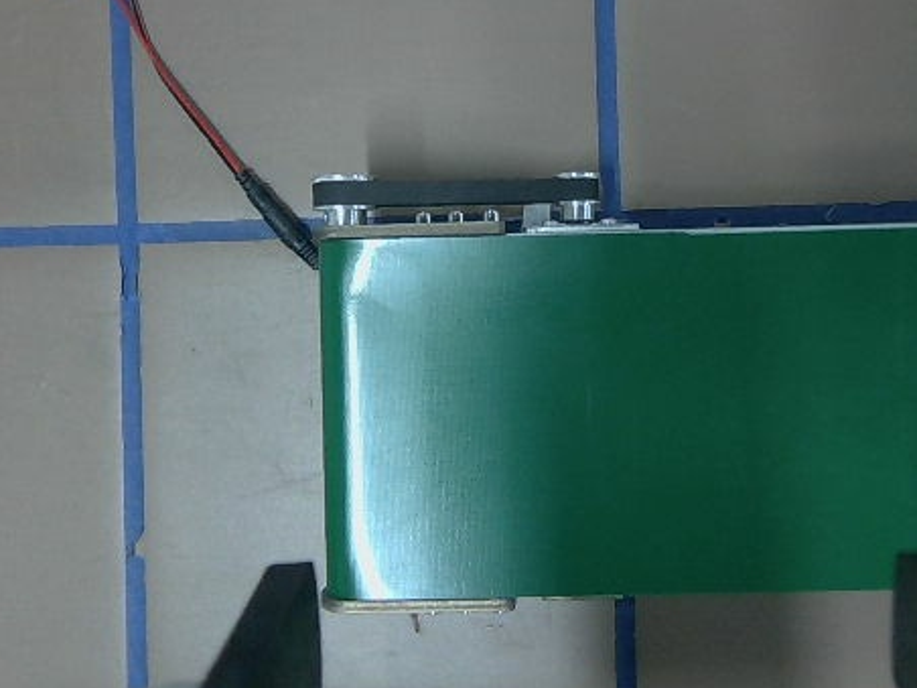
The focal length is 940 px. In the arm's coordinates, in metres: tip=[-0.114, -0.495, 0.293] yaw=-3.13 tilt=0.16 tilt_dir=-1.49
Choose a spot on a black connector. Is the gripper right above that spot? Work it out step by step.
Black connector: at (297, 236)
Where the gripper would land: (568, 406)
Offset right in the image ≈ -0.129 m
Offset up in the image ≈ 0.077 m
Image right, in the arm's axes = (cos(yaw), sin(yaw)) = (cos(-3.13), sin(-3.13)) = (-1.000, -0.012)
Image up, in the arm's axes = (-sin(yaw), cos(yaw)) = (0.012, -1.000)
Move = offset right × image right + offset up × image up = -0.129 × (-1.000, -0.012) + 0.077 × (0.012, -1.000) = (0.130, -0.075) m
Target = tip + move = (-0.114, -0.495) + (0.130, -0.075) = (0.016, -0.570) m
Length of the move = √(0.130² + (-0.075)²) = 0.150 m
Lined up (within 0.02 m)? 0.150 ≥ 0.02, so no
